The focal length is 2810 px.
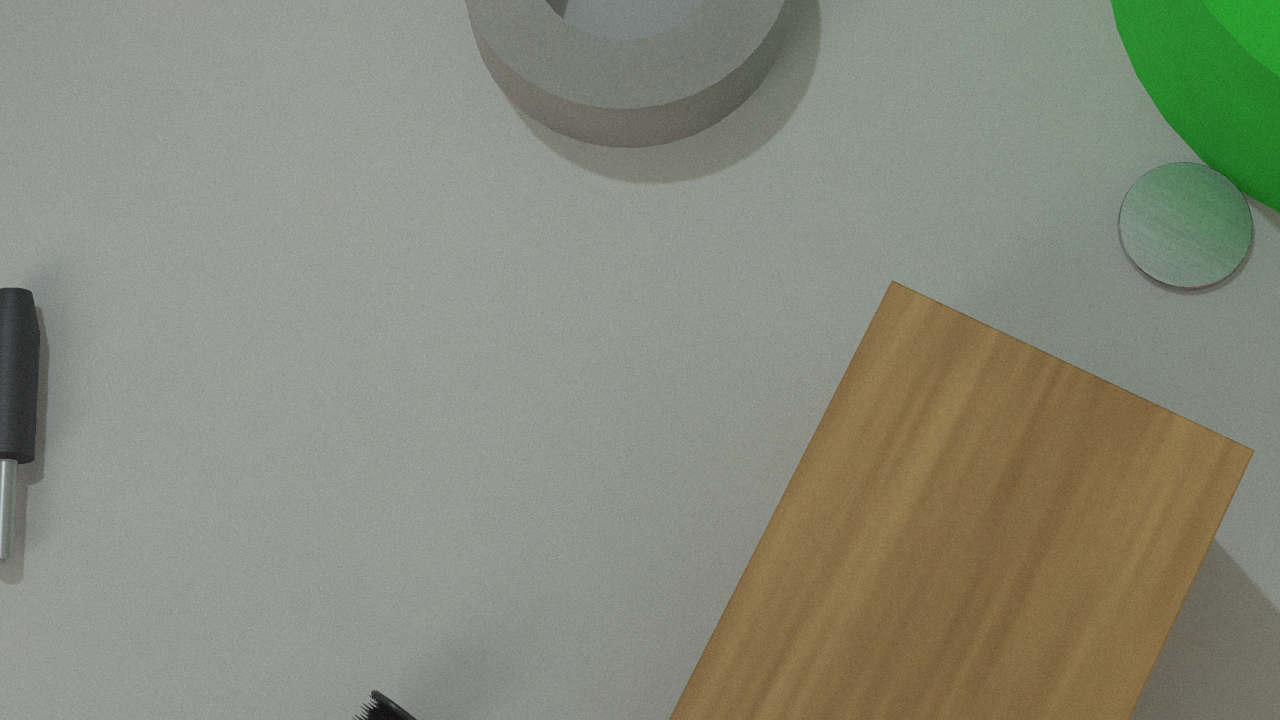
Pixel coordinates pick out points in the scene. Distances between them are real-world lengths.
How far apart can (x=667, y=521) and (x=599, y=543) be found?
1.2 centimetres

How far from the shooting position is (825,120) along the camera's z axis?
0.484m

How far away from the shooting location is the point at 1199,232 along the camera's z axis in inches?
18.66

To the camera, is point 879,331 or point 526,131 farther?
point 526,131

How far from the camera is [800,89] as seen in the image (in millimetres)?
486

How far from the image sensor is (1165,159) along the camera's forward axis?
48.0 centimetres

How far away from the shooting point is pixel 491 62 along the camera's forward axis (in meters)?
0.479

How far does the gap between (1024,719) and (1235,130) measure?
11.3cm

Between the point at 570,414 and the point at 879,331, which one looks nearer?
the point at 879,331

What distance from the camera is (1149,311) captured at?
0.473 m

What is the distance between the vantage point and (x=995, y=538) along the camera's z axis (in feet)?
1.350

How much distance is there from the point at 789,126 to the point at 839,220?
1.9 centimetres

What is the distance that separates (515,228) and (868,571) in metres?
0.104

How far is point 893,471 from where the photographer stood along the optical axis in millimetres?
415

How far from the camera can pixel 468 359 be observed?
47.5cm

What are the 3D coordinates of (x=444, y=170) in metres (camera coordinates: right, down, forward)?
(-0.034, -0.033, 0.484)

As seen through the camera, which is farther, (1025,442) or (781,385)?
(781,385)

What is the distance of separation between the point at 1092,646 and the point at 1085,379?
0.132 feet

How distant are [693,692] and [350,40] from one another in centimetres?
14.6

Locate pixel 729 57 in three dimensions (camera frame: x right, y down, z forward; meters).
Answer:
(0.015, -0.050, 0.468)

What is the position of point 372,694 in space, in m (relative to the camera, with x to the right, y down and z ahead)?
(-0.043, 0.053, 0.446)
